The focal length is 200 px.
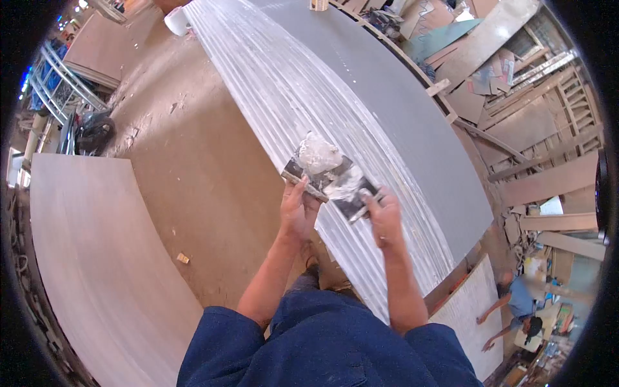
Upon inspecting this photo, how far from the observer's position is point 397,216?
350mm

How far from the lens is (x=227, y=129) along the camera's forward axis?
1467 millimetres

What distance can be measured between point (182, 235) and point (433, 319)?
1979 mm

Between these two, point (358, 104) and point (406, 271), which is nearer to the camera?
point (406, 271)

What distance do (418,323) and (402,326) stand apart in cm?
3.8

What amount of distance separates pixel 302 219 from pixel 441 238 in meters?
0.60

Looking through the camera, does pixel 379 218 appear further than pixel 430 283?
No

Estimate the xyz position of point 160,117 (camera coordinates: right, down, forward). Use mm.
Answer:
(-1486, -770, 1448)

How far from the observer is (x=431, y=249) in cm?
62.2

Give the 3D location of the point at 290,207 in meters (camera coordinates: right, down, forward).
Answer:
(-0.035, 0.023, 0.358)

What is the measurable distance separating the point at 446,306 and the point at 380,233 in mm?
1297

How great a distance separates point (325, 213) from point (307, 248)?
2.504 ft

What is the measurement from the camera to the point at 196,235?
133.0 centimetres

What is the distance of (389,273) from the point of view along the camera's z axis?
35.4 centimetres

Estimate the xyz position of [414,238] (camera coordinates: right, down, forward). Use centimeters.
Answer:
(37.3, 15.6, 62.5)

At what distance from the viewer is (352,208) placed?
14.94 inches

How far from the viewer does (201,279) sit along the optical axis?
4.233 feet

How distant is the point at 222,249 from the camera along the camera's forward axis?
1.35m

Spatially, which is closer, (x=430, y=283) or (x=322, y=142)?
(x=322, y=142)

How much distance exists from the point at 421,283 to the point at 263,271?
0.60 metres

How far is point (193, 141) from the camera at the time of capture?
4.582 feet
